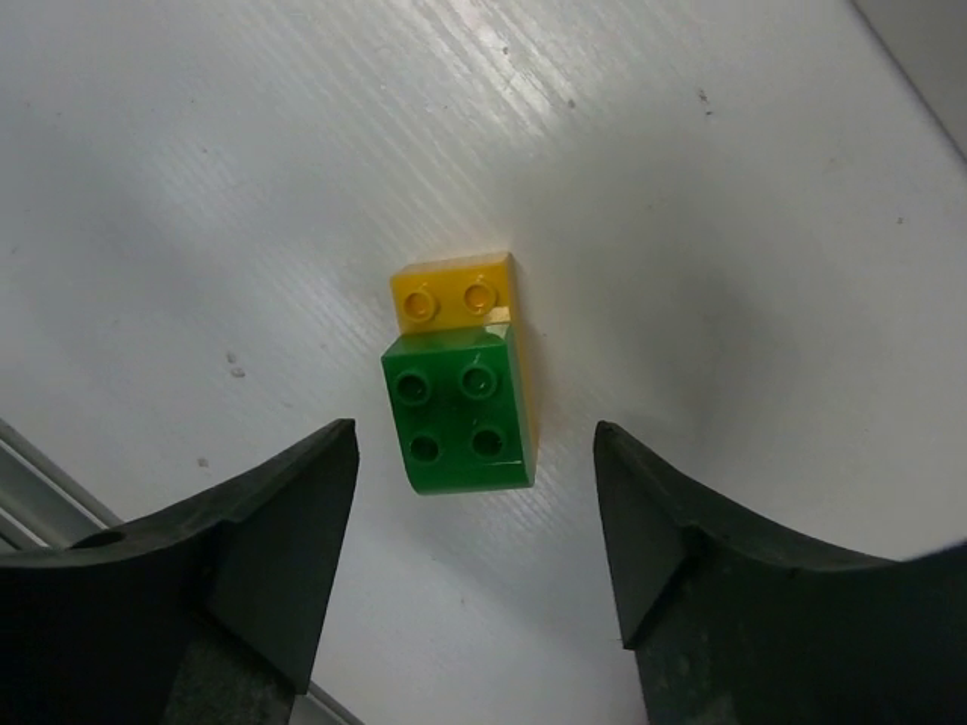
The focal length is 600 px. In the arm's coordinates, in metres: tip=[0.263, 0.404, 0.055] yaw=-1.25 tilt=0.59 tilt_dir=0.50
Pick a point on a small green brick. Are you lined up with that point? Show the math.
Small green brick: at (455, 388)
Where the gripper would land: (473, 434)
Gap right in the image ≈ -0.003 m
Gap up in the image ≈ 0.013 m
Image right, in the arm's axes = (cos(yaw), sin(yaw)) = (cos(-1.25), sin(-1.25)) = (0.315, -0.949)
Image up, in the arm's axes = (-sin(yaw), cos(yaw)) = (0.949, 0.315)
Move = gap right × image right + gap up × image up = -0.003 × (0.315, -0.949) + 0.013 × (0.949, 0.315) = (0.011, 0.007) m
New position = tip + move = (0.263, 0.404) + (0.011, 0.007) = (0.274, 0.411) m
Length of the move = √(0.011² + 0.007²) = 0.013 m
Lined up (within 0.02 m)? 0.013 < 0.02, so yes
